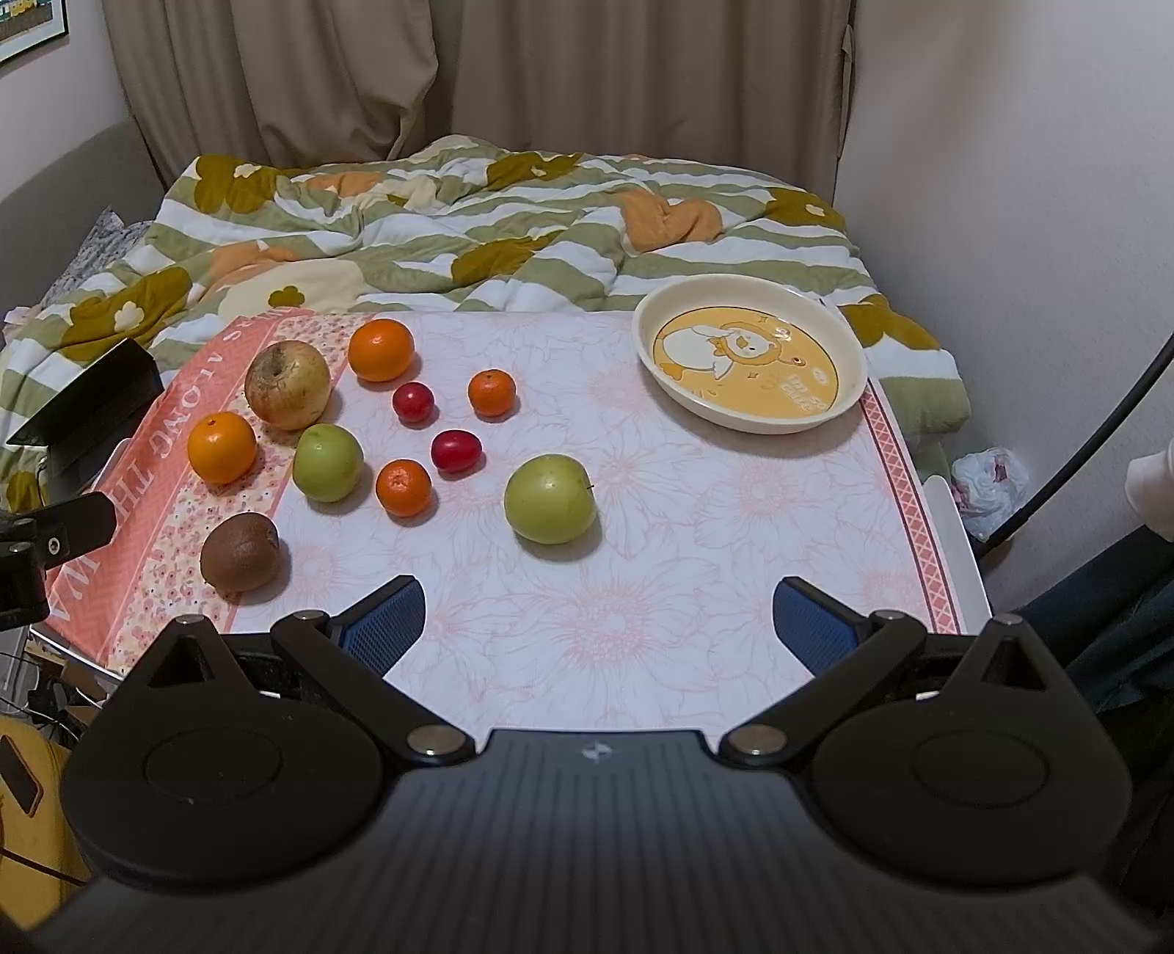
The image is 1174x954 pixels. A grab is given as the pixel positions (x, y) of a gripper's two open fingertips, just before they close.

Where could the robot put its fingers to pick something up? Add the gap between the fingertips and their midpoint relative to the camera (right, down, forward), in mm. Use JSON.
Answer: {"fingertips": [[382, 424], [449, 398]], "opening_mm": 56, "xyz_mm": [-135, -31, 404]}

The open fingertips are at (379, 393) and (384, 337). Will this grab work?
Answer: Yes

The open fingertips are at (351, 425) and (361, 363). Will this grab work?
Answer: No

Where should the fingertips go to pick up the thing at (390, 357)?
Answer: [[344, 364], [426, 362]]

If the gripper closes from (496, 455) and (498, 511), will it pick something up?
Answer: No

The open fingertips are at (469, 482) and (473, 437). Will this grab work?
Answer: Yes

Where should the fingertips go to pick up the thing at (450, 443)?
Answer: [[415, 455], [503, 467]]

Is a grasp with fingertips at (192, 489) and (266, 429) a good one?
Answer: No

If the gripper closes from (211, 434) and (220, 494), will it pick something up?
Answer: Yes

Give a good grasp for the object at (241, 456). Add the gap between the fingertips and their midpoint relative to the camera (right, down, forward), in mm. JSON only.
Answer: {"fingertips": [[186, 461], [270, 440]], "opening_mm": 83, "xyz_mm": [-286, -1, 360]}

